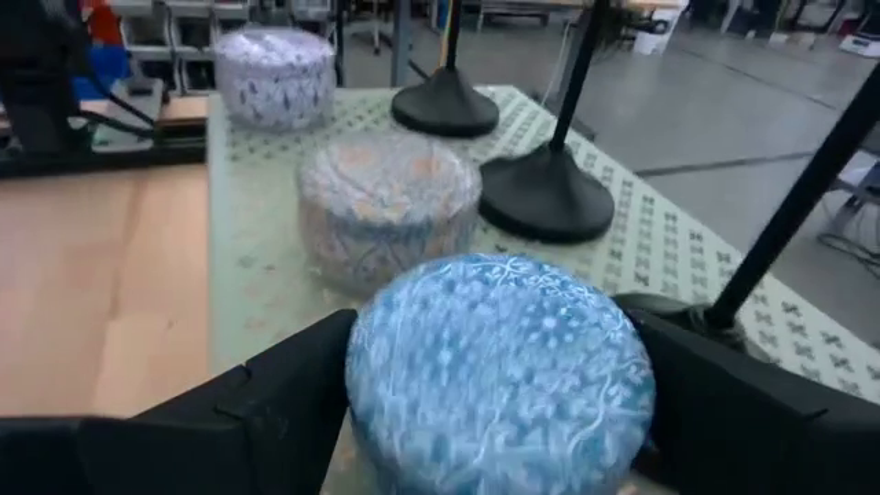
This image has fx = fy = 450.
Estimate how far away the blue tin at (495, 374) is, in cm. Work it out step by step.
Physical size: about 5.9 cm
Endpoints: (345, 374), (653, 374)
Apparent size = 653 - 345 = 308 px
Distance = focal length * physical size / apparent size = 450 * 5.9 / 308 = 8.6 cm
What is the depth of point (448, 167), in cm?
15.3
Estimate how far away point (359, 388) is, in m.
0.082
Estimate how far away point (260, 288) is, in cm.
15.0
